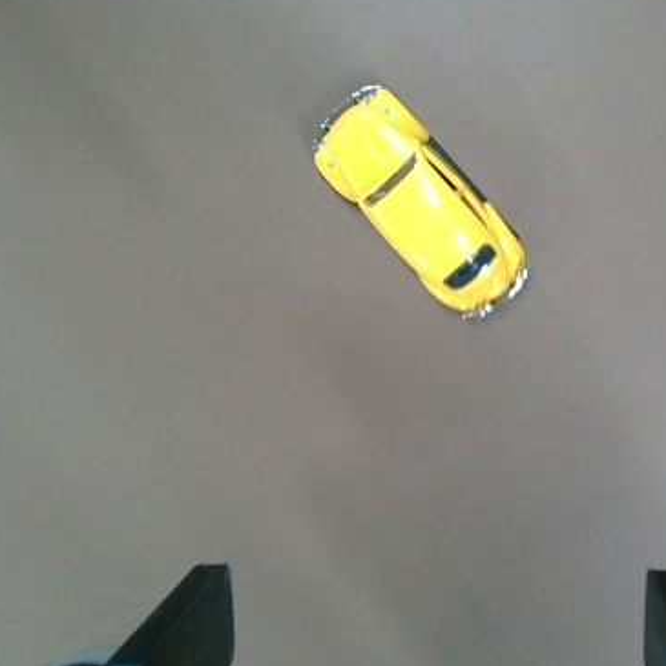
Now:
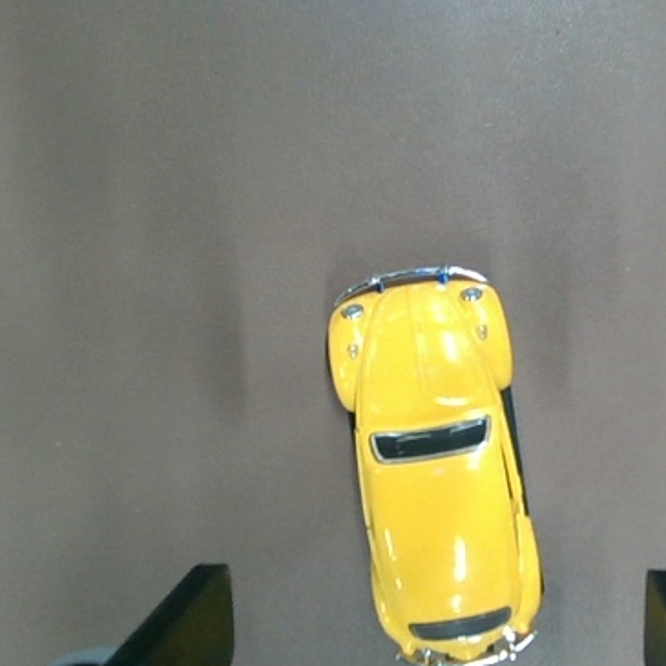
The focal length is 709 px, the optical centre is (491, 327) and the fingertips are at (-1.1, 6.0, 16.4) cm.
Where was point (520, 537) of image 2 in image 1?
[477, 207]
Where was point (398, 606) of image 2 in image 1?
[432, 277]
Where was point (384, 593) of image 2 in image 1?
[422, 275]
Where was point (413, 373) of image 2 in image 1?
[365, 155]
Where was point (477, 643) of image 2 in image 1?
[492, 276]
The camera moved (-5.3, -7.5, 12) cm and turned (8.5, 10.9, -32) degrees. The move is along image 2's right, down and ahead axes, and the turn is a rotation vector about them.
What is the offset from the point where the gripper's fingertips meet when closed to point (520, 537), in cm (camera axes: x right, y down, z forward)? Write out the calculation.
Same point in image 1: (477, 207)
Lens distortion: small
Without the rotation = (477, 207) rotated by (-8.5, -10.9, 32) degrees = (386, 281)
Disparity in y = 281 - 537 = -256 px
Pixels from centre = 281 - 327 = -46 px
Depth = (focal length · move down - pixels from centre · move ahead) / disparity = (709 · (-7.5) - (-46) · 12) / (-256) = (-5317.5 - (-552)) / (-256) = -4765.5 / (-256) = 18.6 cm
Right of the camera = (x - centre x) · depth / focal length = (520 - 491) · 18.6 / 709 = 0.8 cm
Down from the camera = (y - centre y) · depth / focal length = (537 - 327) · 18.6 / 709 = 5.5 cm
Offset = (right, down, depth) - fingertips = (0.8, 5.5, 18.6) - (-1.1, 6.0, 16.4) = (1.9, -0.5, 2.2) cm
Is that point where the fingertips would close? no
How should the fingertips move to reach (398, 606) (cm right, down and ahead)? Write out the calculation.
Same point in image 1: (432, 277)
Lens distortion: small
Without the rotation = (432, 277) rotated by (-8.5, -10.9, 32) degrees = (307, 315)
Disparity in y = 315 - 606 = -291 px
Pixels from centre = 315 - 327 = -12 px
Depth = (focal length · move down - pixels from centre · move ahead) / disparity = (709 · (-7.5) - (-12) · 12) / (-291) = (-5317.5 - (-144)) / (-291) = -5173.5 / (-291) = 17.8 cm
Right of the camera = (x - centre x) · depth / focal length = (398 - 491) · 17.8 / 709 = -2.3 cm
Down from the camera = (y - centre y) · depth / focal length = (606 - 327) · 17.8 / 709 = 7.0 cm
Offset = (right, down, depth) - fingertips = (-2.3, 7.0, 17.8) - (-1.1, 6.0, 16.4) = (-1.2, 1.0, 1.4) cm
Is that point where the fingertips would close? maybe
